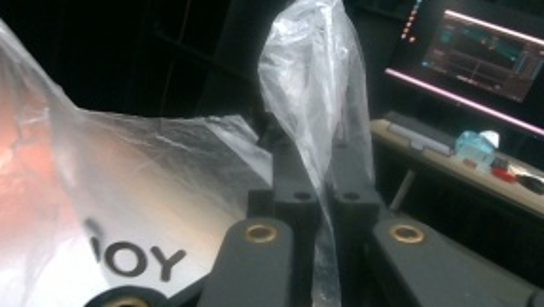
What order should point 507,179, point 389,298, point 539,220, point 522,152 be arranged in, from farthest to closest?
point 522,152 → point 507,179 → point 539,220 → point 389,298

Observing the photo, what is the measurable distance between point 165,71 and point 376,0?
109.5 centimetres

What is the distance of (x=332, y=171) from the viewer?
0.09 meters

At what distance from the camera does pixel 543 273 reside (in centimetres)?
145.7

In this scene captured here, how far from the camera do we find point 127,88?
1562mm

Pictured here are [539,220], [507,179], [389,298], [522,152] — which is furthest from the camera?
[522,152]

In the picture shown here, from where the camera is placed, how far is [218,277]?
0.201 feet

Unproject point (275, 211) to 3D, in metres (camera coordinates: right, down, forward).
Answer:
(0.001, 0.011, 0.081)

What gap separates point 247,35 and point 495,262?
1.28m

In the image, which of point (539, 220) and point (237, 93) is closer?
point (539, 220)

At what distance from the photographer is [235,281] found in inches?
2.38

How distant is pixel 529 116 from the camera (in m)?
1.38

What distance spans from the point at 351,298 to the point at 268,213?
2.4cm

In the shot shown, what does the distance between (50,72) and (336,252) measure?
1.57 metres

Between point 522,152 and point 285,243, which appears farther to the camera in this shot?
point 522,152

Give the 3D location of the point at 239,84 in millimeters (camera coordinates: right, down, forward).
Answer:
(-103, -222, 1328)

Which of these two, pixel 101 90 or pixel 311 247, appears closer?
pixel 311 247

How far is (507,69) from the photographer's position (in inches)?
55.05

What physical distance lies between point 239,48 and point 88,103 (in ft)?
1.98

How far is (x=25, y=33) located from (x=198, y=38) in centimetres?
56.8

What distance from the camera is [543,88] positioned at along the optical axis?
135.2 cm

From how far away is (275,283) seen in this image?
0.06 m

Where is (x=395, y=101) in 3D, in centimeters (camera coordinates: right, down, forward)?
(56.6, -24.0, 189.0)
